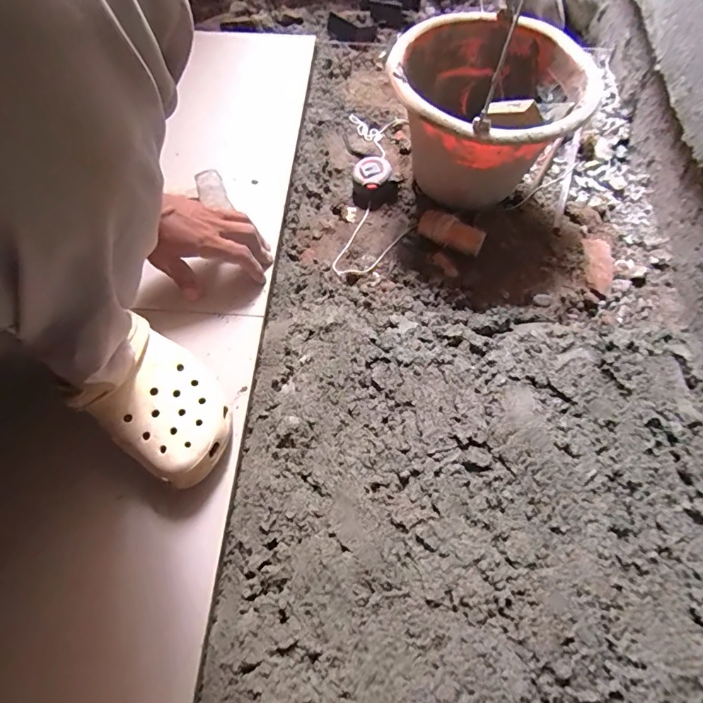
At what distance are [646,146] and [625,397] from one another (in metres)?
0.42

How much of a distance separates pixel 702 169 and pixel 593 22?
500 mm

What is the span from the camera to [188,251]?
481mm

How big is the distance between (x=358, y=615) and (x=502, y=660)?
0.12 m

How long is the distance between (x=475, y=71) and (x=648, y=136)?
0.28 m

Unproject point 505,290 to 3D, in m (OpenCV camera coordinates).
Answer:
(0.199, -0.079, 0.562)

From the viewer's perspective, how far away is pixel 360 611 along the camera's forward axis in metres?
0.39

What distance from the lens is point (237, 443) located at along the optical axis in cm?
45.1

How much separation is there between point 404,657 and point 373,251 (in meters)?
0.47

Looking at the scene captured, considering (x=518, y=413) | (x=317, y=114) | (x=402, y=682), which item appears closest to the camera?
(x=402, y=682)

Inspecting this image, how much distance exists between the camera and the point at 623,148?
69.3 centimetres

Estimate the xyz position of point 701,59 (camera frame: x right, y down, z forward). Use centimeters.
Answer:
(42.1, -35.1, 52.4)

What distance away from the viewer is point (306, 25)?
0.86m

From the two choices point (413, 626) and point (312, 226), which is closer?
point (413, 626)

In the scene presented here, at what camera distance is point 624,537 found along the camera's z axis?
0.41 metres

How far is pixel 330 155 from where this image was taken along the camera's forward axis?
0.69 metres

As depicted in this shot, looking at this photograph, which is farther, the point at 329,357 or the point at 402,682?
the point at 329,357

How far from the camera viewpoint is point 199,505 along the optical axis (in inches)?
16.56

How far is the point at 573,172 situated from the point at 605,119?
0.413 ft

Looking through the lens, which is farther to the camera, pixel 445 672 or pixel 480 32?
pixel 480 32

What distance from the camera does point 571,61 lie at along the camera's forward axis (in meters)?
0.53

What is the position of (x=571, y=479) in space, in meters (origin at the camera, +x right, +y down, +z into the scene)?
(0.218, 0.127, 0.430)

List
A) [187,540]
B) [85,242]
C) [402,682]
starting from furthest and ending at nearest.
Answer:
[187,540] → [402,682] → [85,242]
